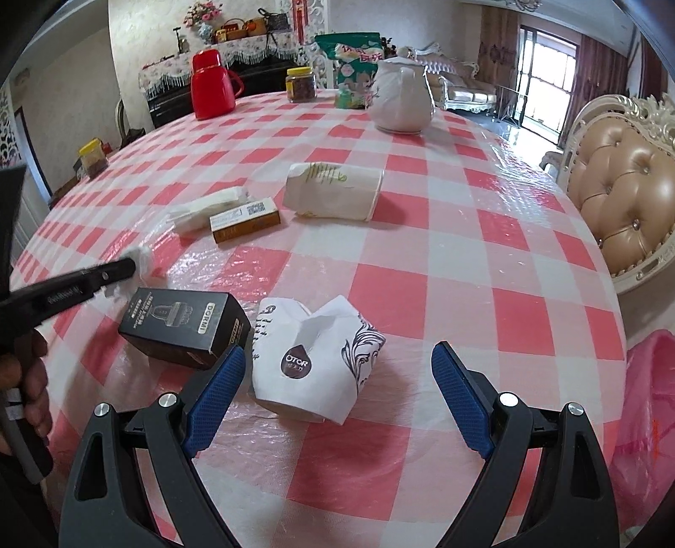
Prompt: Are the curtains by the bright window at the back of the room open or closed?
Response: Open

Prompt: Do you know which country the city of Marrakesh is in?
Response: Marrakesh is in Morocco.

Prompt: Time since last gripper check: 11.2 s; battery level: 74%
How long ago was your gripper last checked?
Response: 11.2 seconds ago

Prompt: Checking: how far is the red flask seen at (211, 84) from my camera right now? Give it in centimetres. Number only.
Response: 54.1

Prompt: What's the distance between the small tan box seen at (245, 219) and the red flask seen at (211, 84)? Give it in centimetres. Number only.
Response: 67.9

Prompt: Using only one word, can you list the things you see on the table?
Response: Containers

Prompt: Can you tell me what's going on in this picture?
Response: A gripper is positioned around a crumpled white paper cup on a table with a red and white checked cloth, with boxes, another paper cup, jars and a white pitcher also on it.

